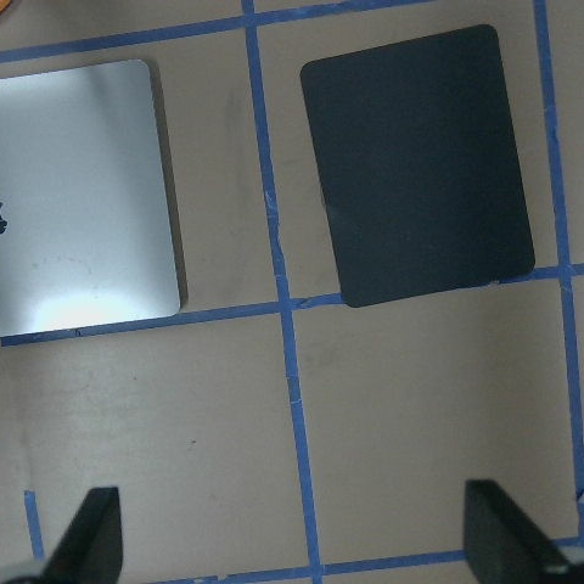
The left/right displacement of the notebook seen at 15,207 relative to the tool tip is 210 millimeters to the left.
Counting only the direction the gripper points, the notebook seen at 15,207 is ahead of the jaw tips by 331 millimeters.
